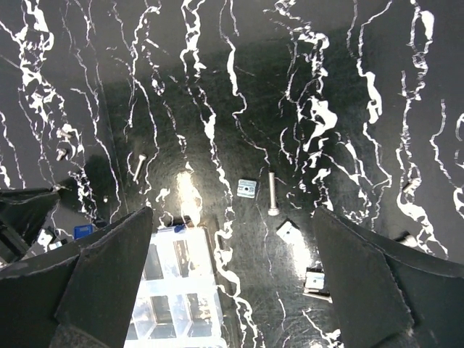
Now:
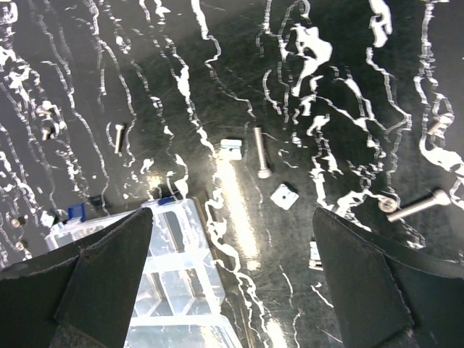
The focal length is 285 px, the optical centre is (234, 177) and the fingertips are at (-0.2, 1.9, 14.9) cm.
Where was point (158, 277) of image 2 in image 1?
[158, 300]
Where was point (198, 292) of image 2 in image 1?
[195, 316]
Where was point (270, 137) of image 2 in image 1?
[281, 181]
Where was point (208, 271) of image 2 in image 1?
[209, 295]
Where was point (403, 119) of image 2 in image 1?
[386, 179]
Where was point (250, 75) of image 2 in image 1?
[269, 129]
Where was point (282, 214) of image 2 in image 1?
[284, 247]
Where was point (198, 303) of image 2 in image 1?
[194, 326]
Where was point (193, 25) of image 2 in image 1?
[225, 82]
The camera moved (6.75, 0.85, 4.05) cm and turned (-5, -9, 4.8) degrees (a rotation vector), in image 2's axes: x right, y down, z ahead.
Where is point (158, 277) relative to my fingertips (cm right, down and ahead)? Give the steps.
Same point in image 1: (158, 300)
Lens distortion: small
Without the rotation = (158, 300) rotated by (5, 9, -4.8) degrees = (215, 272)
Shift in x = 215 - 158 = 57 px
Pixels from centre = 215 - 234 = -19 px
Depth = (focal length * move right - pixels from centre * move ahead) / shift = (285 * 6.75 - (-19) * 4.05) / 57 = (1923.75 - (-76.95)) / 57 = 2000.7 / 57 = 35.1 cm
Right of the camera: about -9.5 cm
Down from the camera: about 12.4 cm
Offset = (right, down, depth) - fingertips = (-9.5, 12.4, 35.1) - (-0.2, 1.9, 14.9) = (-9.3, 10.5, 20.2) cm
Between the fingers? no
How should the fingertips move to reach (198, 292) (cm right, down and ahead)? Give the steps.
Same point in image 1: (195, 316)
Lens distortion: small
Without the rotation = (195, 316) rotated by (5, 9, -4.8) degrees = (251, 286)
Shift in x = 251 - 198 = 53 px
Pixels from centre = 251 - 234 = 17 px
Depth = (focal length * move right - pixels from centre * move ahead) / shift = (285 * 6.75 - 17 * 4.05) / 53 = (1923.75 - 68.85) / 53 = 1854.9 / 53 = 35.0 cm
Right of the camera = (x - centre x) * depth / focal length = (198 - 234) * 35.0 / 285 = -4.4 cm
Down from the camera = (y - centre y) * depth / focal length = (292 - 177) * 35.0 / 285 = 14.1 cm
Offset = (right, down, depth) - fingertips = (-4.4, 14.1, 35.0) - (-0.2, 1.9, 14.9) = (-4.2, 12.2, 20.1) cm
Between the fingers? no
